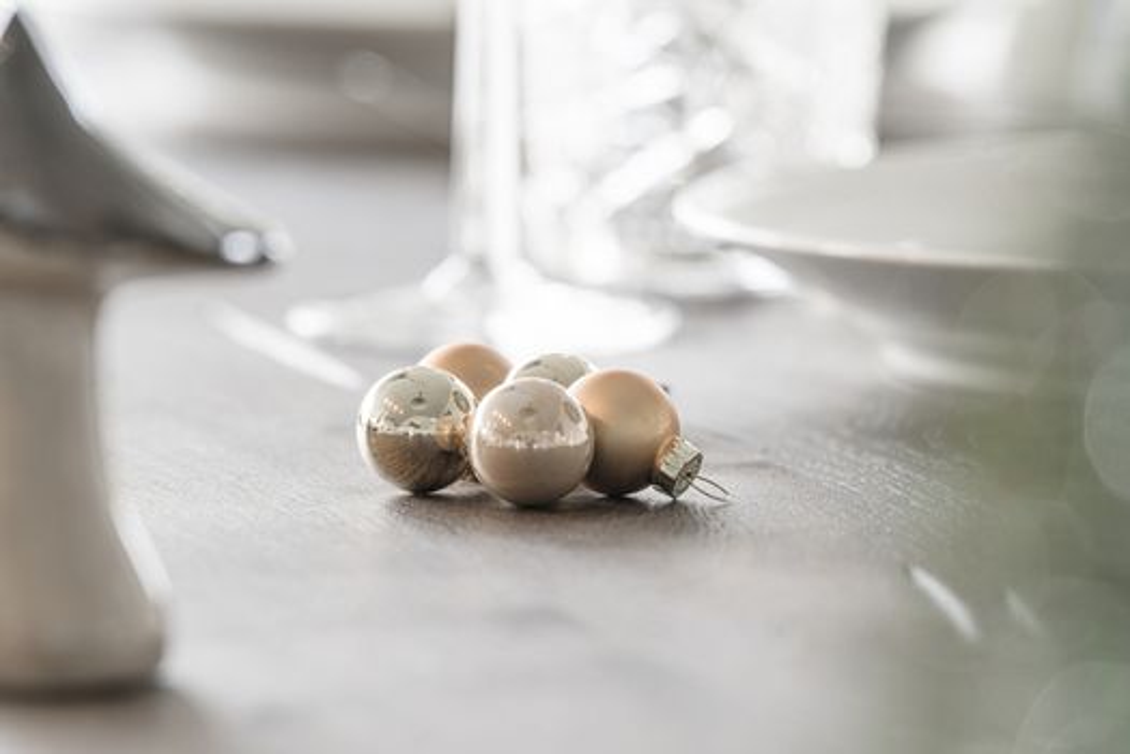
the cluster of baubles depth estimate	48.1 cm
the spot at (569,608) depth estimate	43.7 cm
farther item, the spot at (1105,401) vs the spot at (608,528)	the spot at (608,528)
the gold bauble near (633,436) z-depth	49.4 cm
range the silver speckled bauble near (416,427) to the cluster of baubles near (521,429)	2.3 cm
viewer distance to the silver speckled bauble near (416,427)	49.5 cm
